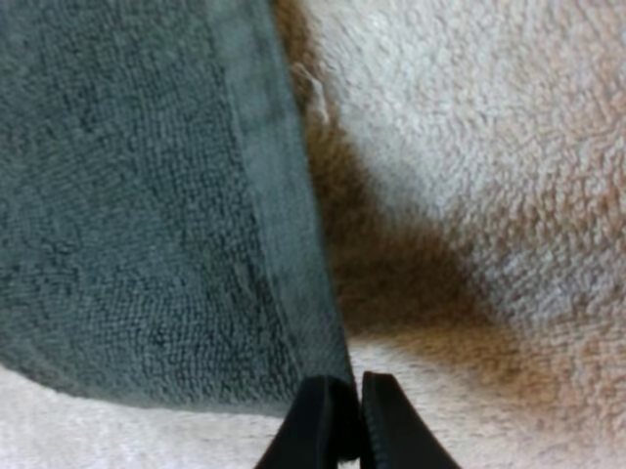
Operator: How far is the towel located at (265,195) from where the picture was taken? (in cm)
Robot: 13.6 cm
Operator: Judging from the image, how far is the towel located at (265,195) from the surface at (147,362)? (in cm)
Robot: 5.9 cm
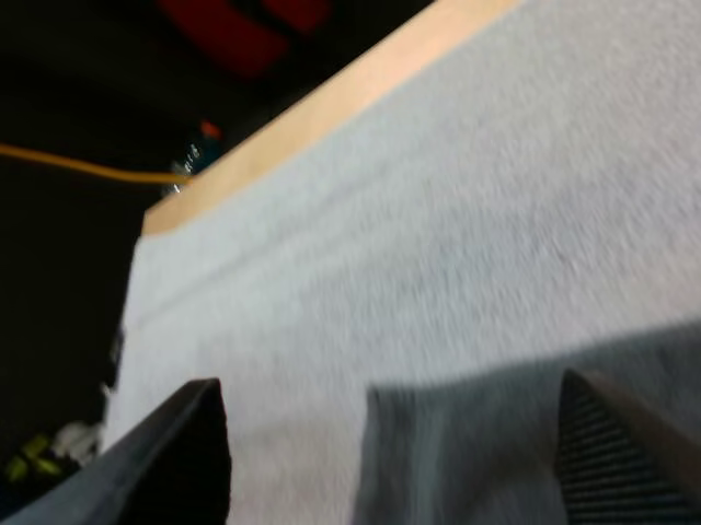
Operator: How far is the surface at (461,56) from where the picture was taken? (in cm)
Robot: 47.6 cm
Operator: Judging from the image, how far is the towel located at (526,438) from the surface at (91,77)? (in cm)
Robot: 106.8 cm
